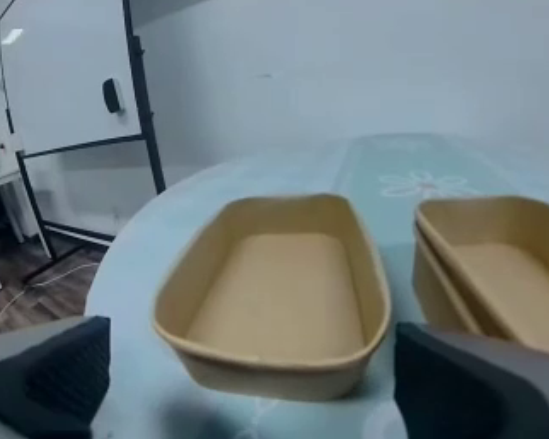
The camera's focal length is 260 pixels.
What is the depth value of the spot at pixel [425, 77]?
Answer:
about 72 cm
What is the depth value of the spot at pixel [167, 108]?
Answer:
about 105 cm
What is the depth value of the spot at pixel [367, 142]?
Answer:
about 72 cm
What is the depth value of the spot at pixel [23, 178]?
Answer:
about 118 cm
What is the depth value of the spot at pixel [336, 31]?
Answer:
about 73 cm
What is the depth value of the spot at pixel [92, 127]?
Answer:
about 81 cm
